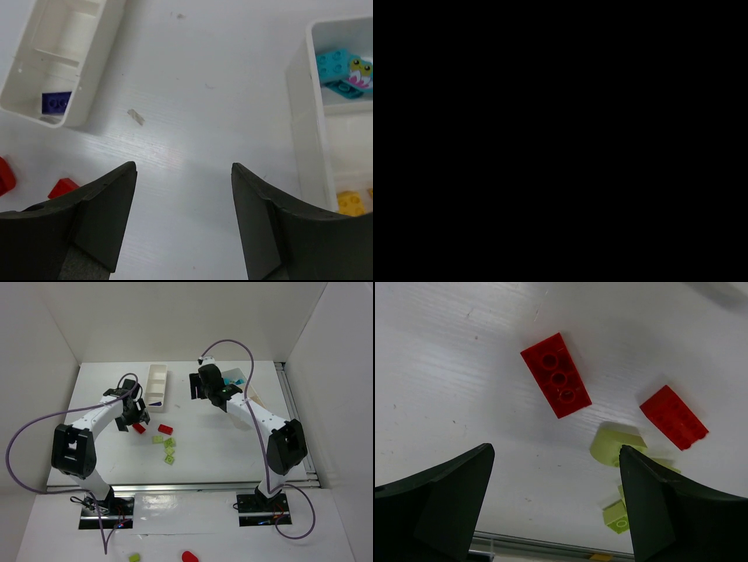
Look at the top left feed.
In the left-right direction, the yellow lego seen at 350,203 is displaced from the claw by twenty-one centimetres to the right.
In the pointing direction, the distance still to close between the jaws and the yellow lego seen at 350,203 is four centimetres.
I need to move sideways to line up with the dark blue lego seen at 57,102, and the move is nineteen centimetres to the left.
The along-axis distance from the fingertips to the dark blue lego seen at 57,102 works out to seventeen centimetres.
